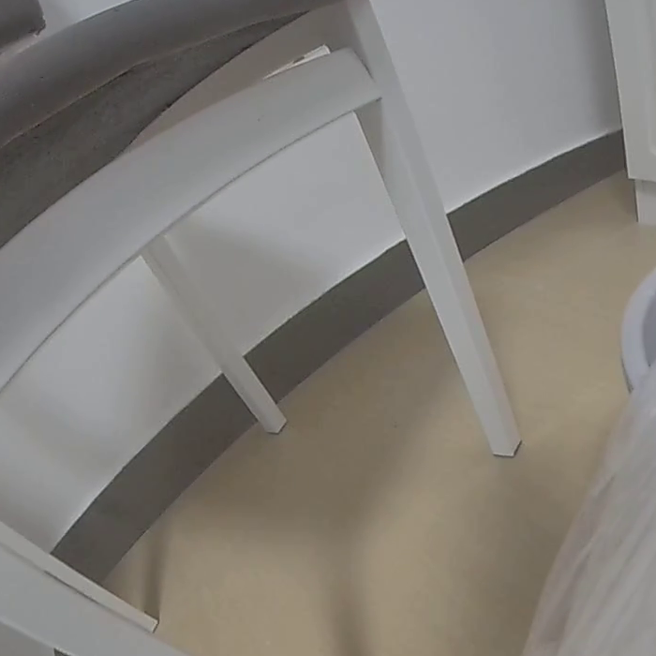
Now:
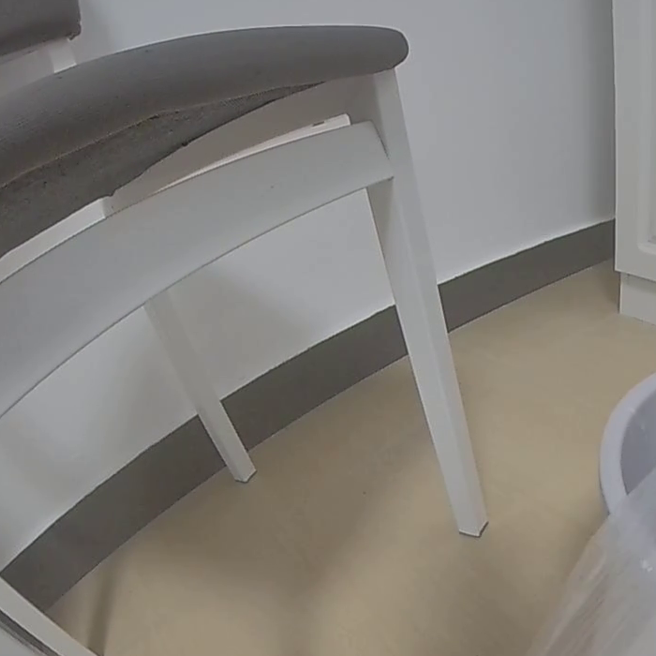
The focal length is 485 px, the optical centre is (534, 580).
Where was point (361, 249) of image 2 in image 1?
[363, 188]
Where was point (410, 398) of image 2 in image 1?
[432, 328]
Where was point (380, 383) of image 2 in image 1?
[401, 319]
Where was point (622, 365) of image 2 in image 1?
[646, 273]
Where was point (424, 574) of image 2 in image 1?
[461, 499]
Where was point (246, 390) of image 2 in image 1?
[266, 343]
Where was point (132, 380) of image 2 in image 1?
[153, 349]
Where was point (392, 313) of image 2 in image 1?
[404, 247]
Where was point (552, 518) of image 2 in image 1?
[586, 432]
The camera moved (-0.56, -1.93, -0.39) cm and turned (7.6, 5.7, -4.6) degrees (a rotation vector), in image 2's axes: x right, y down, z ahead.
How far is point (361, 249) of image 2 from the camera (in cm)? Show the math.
Same point in image 1: (363, 188)
Lens distortion: too large to triangulate
Depth ≈ 62.5 cm
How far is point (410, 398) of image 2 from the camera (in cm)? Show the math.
Same point in image 1: (432, 328)
Lens distortion: too large to triangulate
Depth ≈ 70.2 cm
